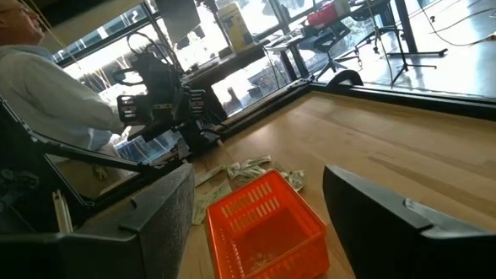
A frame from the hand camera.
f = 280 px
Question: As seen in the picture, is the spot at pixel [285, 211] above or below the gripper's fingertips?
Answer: below

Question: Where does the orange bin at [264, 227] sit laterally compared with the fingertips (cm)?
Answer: right 2.7

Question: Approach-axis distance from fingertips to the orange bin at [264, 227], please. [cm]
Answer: 20.3

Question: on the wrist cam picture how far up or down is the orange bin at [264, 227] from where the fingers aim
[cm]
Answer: down 19.8

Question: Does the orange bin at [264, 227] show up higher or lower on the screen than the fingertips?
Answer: lower

